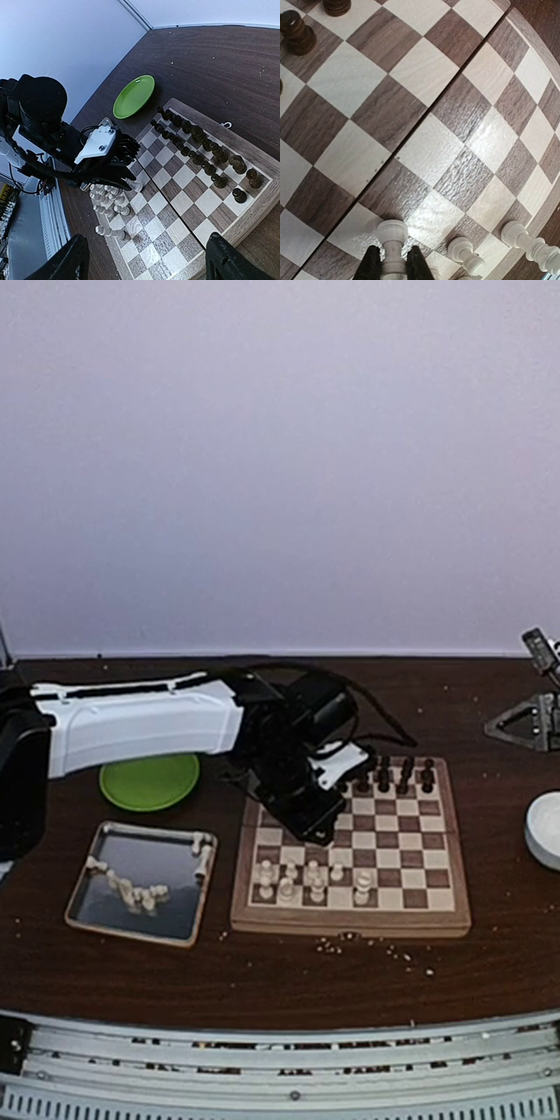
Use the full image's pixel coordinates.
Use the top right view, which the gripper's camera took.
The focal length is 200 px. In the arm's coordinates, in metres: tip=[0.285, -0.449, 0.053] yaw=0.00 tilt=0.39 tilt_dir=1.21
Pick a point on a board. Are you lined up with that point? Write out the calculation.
Board: pixel (392, 114)
Where the gripper would land: (393, 254)
Offset right in the picture ≈ 0.001 m
Offset up in the picture ≈ 0.070 m
Picture right, in the arm's axes = (cos(yaw), sin(yaw)) = (cos(0.00), sin(0.00)) = (1.000, 0.000)
Picture up, in the arm's axes = (-sin(yaw), cos(yaw)) = (0.000, 1.000)
Move = offset right × picture right + offset up × picture up = 0.001 × (1.000, 0.000) + 0.070 × (0.000, 1.000) = (0.001, 0.070) m
New position = tip + move = (0.285, -0.449) + (0.001, 0.070) = (0.286, -0.379) m
Distance to move = √(0.001² + 0.070²) = 0.070 m
Lined up (within 0.02 m)? 0.070 ≥ 0.02, so no
